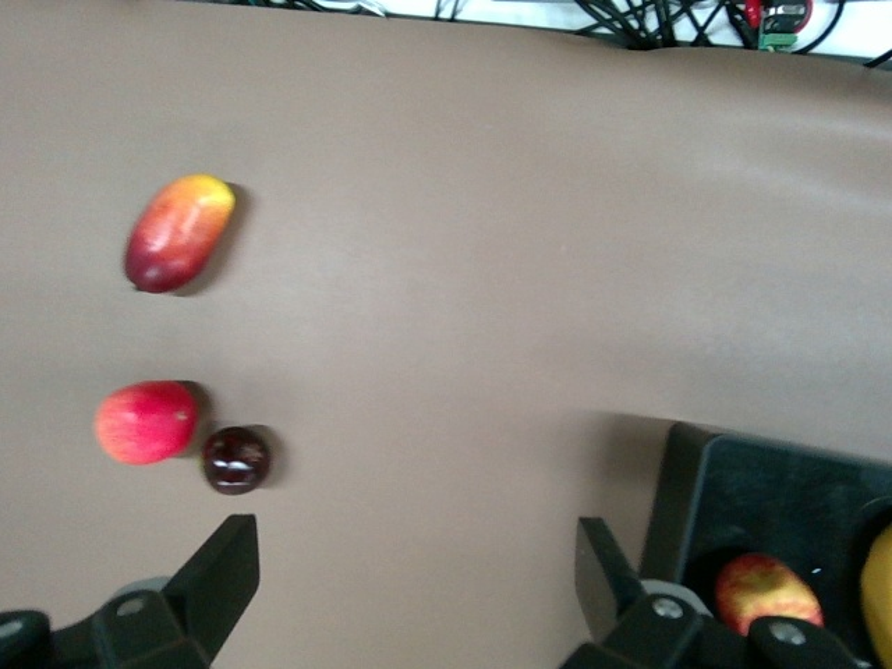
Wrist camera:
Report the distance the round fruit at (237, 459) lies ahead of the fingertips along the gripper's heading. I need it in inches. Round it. 12 inches
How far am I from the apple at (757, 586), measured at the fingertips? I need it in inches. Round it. 15 inches
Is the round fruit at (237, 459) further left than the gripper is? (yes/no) yes
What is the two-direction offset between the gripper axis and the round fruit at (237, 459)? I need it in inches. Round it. 7 inches to the left, 3 inches down
